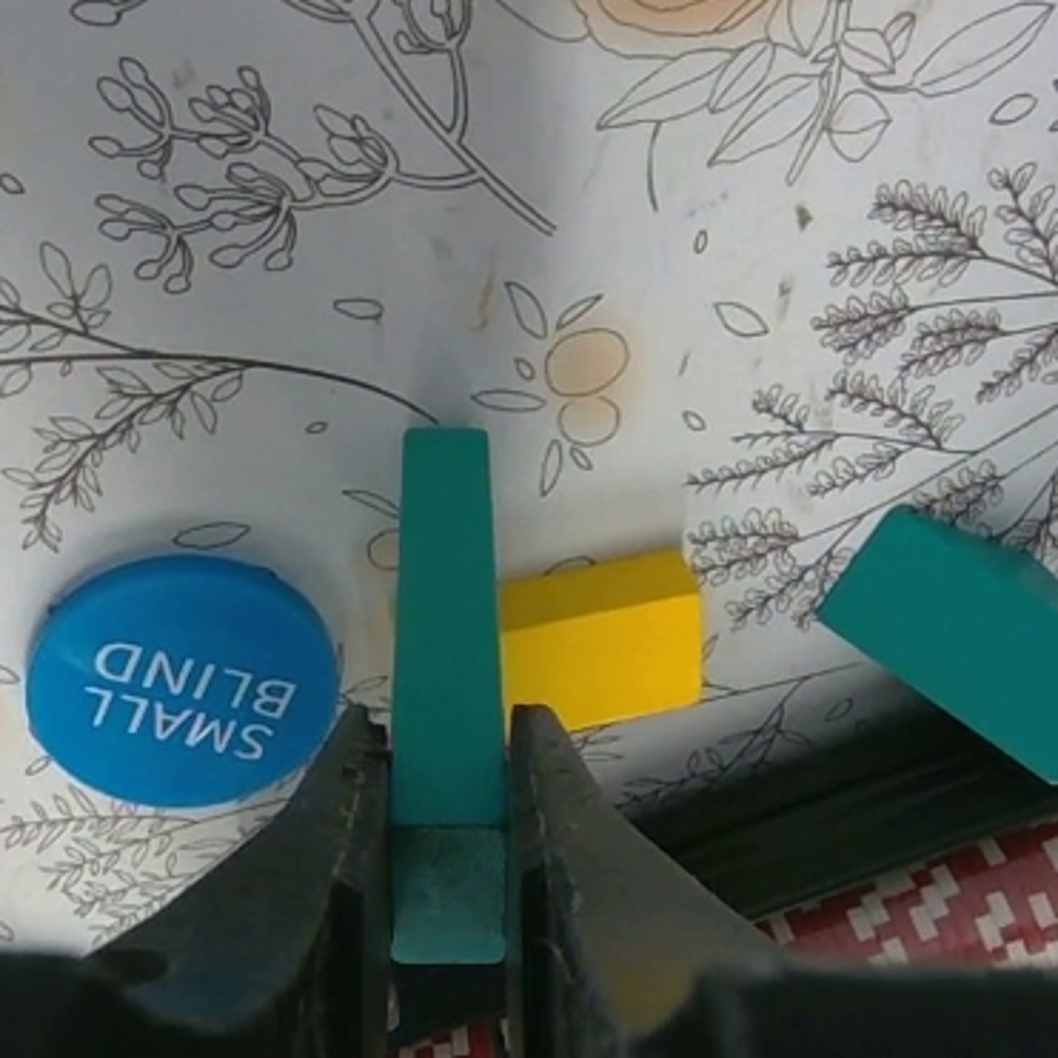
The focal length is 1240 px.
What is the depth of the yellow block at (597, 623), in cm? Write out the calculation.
Actual size ≈ 2.7 cm
Edges: (586, 568), (618, 719)
Size in the image = √((618 - 586)² + (719 - 568)²) = 154 px
Depth = focal length × actual size / size in the image = 1240 × 2.7 / 154 = 21.7 cm
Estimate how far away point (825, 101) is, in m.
0.168
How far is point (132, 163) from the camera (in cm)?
15.6
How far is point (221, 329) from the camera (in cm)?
17.1
